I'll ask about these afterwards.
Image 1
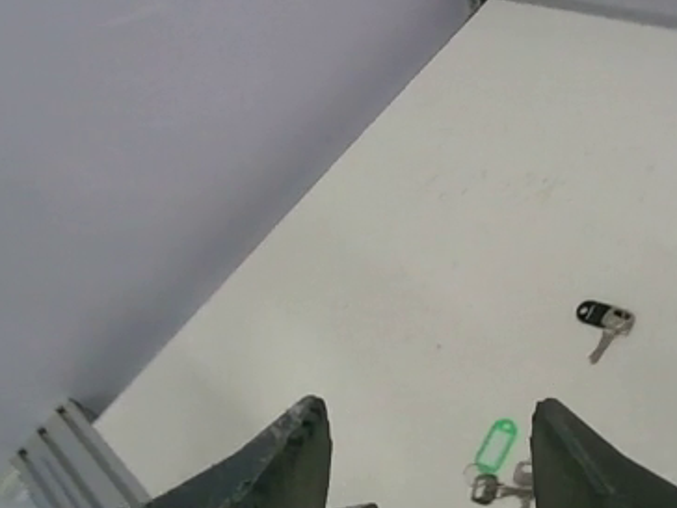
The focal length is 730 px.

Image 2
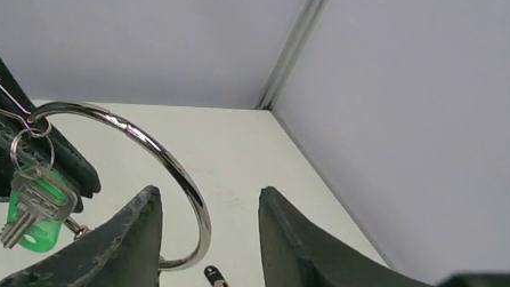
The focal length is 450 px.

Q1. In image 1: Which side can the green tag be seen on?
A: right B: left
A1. A

